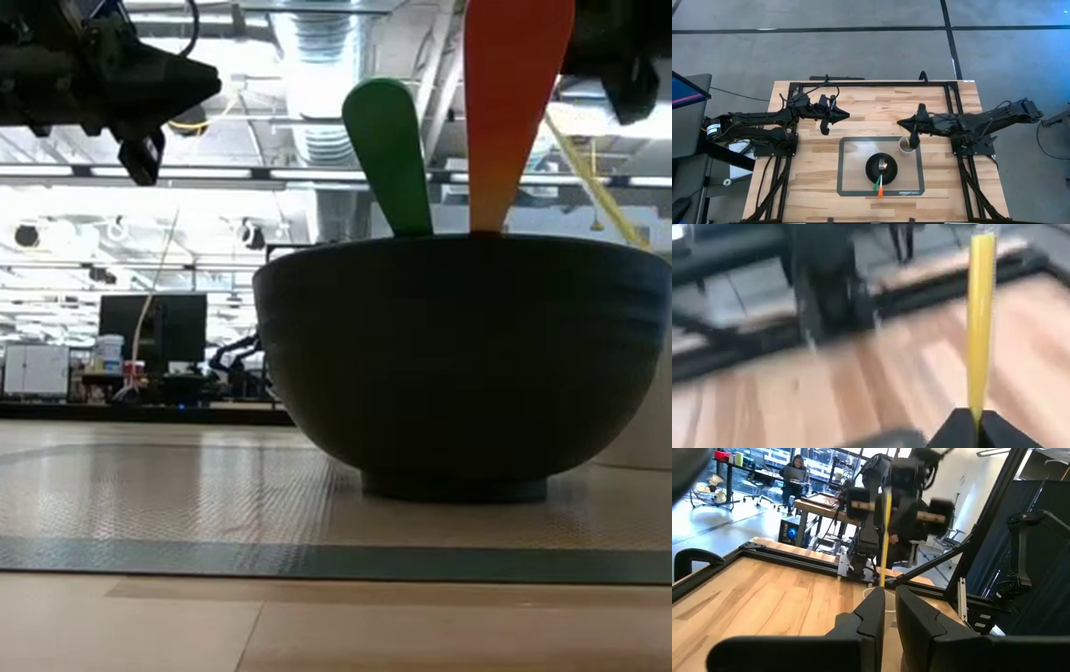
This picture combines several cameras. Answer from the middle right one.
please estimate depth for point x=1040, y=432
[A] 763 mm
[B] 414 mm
[B]
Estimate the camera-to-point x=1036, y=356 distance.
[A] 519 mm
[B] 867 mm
[A]
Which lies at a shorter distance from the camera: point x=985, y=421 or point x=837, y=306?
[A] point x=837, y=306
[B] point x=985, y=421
[B]
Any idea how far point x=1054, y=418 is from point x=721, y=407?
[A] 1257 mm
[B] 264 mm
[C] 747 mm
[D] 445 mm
[D]
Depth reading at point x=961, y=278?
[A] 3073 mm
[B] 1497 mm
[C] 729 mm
[C]
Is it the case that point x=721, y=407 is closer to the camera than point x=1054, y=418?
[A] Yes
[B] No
[B]
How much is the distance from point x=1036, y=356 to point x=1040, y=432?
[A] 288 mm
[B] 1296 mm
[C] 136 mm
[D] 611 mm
[C]
